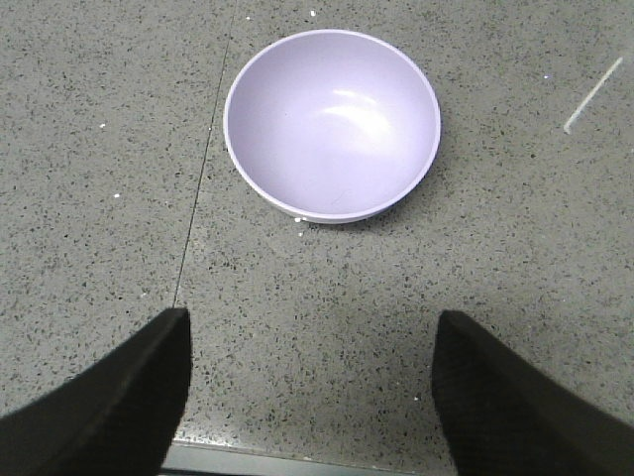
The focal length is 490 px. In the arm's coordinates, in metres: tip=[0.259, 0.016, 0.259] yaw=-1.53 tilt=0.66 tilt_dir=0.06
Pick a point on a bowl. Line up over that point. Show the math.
Bowl: at (331, 125)
Where the gripper would land: (313, 359)
Gap right in the picture ≈ 0.010 m
Gap up in the picture ≈ 0.163 m
Picture right, in the arm's axes = (cos(yaw), sin(yaw)) = (cos(-1.53), sin(-1.53)) = (0.041, -0.999)
Picture up, in the arm's axes = (-sin(yaw), cos(yaw)) = (0.999, 0.041)
Move = gap right × picture right + gap up × picture up = 0.010 × (0.041, -0.999) + 0.163 × (0.999, 0.041) = (0.163, -0.003) m
New position = tip + move = (0.259, 0.016) + (0.163, -0.003) = (0.422, 0.013) m
Distance to move = √(0.163² + (-0.003)²) = 0.163 m
Lined up already (within 0.02 m)? 0.163 ≥ 0.02, so no
